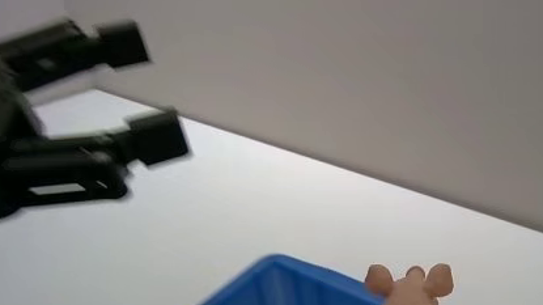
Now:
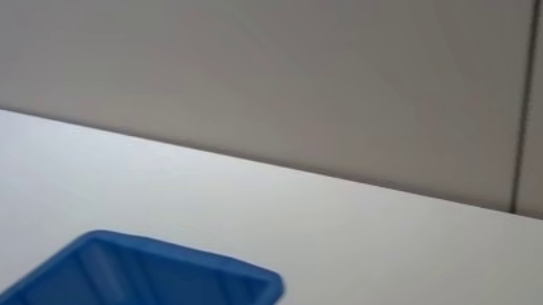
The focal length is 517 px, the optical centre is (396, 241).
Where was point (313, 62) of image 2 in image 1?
[497, 95]
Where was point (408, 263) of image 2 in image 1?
out of view
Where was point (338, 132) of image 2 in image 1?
[507, 171]
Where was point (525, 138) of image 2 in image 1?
out of view
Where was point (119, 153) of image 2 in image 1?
[272, 165]
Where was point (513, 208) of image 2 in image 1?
out of view
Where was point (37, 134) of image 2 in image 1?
[194, 136]
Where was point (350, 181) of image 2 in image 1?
[512, 223]
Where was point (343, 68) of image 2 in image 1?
[531, 106]
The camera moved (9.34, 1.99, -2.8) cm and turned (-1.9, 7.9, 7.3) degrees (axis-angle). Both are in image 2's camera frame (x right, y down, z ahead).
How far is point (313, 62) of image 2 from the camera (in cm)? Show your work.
Match in image 1: (497, 95)
Lens distortion: small
Corrected for the turn = (497, 95) rotated by (1.9, -7.9, -7.3) degrees = (405, 71)
Disparity in x = 405 − 313 = 92 px
Pixels from centre = 405 − 396 = 9 px
Depth = (focal length × move right − pixels from centre × move ahead) / disparity = (517 × 9.34 − 9 × (-2.8)) / 92 = (4828.78 − (-25.2)) / 92 = 4853.98 / 92 = 52.8 cm
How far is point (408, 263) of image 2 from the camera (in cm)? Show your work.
Match in image 1: out of view, so can't triangulate
Depth by eye ≈ 46.9 cm
